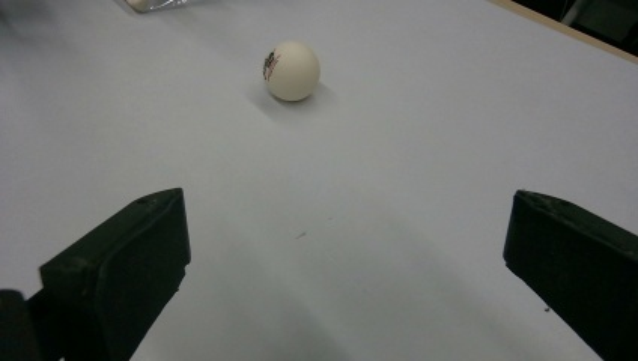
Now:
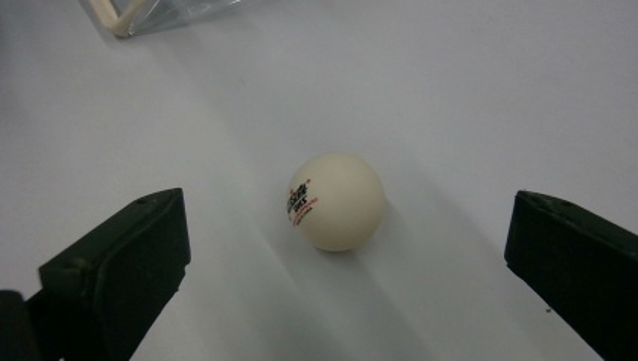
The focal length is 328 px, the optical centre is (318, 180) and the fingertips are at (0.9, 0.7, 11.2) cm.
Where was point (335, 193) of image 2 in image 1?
[292, 58]
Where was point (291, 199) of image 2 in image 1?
[265, 62]
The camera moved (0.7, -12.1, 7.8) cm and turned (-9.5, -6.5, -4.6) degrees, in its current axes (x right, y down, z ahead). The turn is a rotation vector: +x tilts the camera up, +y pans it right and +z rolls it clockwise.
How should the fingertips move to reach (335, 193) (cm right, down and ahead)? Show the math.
Match in image 1: (292, 58)
Lens distortion: small
With the camera's turn undone = (292, 58) rotated by (9.5, 6.5, 4.6) degrees = (342, -9)
Parallax in y = -9 − 193 = -202 px
Pixels from centre = -9 − 180 = -189 px
Depth = (focal length × move down − pixels from centre × move ahead) ÷ parallax = (328 × (-12.1) − (-189) × 7.8) ÷ (-202) = (-3968.8 − (-1474.2)) ÷ (-202) = -2494.6 ÷ (-202) = 12.3 cm
Right of the camera = (x − centre x) × depth ÷ focal length = (335 − 318) × 12.3 ÷ 328 = 0.6 cm
Down from the camera = (y − centre y) × depth ÷ focal length = (193 − 180) × 12.3 ÷ 328 = 0.5 cm
From the fingertips = (right, down, depth) − fingertips = (0.6, 0.5, 12.3) − (0.9, 0.7, 11.2) = (-0.3, -0.2, 1.1) cm
Between the fingers? maybe
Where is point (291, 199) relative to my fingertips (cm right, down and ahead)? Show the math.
Match in image 1: (265, 62)
Lens distortion: small
With the camera's turn undone = (265, 62) rotated by (9.5, 6.5, 4.6) degrees = (313, -5)
Parallax in y = -5 − 199 = -204 px
Pixels from centre = -5 − 180 = -185 px
Depth = (focal length × move down − pixels from centre × move ahead) ÷ parallax = (328 × (-12.1) − (-185) × 7.8) ÷ (-204) = (-3968.8 − (-1443)) ÷ (-204) = -2525.8 ÷ (-204) = 12.4 cm
Right of the camera = (x − centre x) × depth ÷ focal length = (291 − 318) × 12.4 ÷ 328 = -1.0 cm
Down from the camera = (y − centre y) × depth ÷ focal length = (199 − 180) × 12.4 ÷ 328 = 0.7 cm
From the fingertips = (right, down, depth) − fingertips = (-1.0, 0.7, 12.4) − (0.9, 0.7, 11.2) = (-1.9, 0.0, 1.2) cm
Between the fingers? maybe
